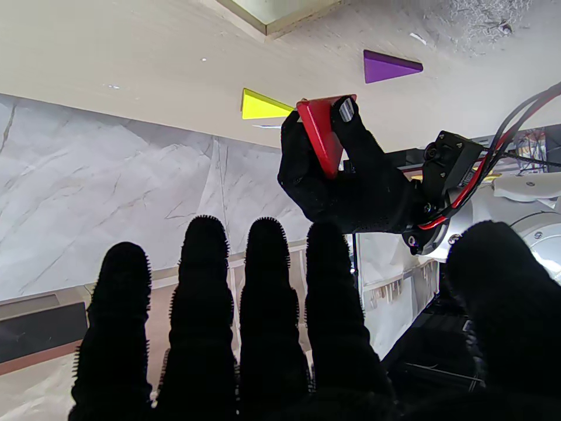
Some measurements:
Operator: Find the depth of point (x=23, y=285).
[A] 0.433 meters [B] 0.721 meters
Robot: [A] 0.433 meters
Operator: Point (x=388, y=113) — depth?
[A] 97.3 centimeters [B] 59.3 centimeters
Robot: [B] 59.3 centimeters
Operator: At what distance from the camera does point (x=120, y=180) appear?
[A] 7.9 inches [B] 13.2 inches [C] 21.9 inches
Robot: [C] 21.9 inches
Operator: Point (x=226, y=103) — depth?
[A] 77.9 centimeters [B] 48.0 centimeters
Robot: [B] 48.0 centimeters
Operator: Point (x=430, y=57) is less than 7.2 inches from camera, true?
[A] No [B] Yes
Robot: [A] No
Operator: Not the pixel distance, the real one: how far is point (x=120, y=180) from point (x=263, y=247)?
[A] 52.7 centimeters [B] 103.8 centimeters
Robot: [A] 52.7 centimeters
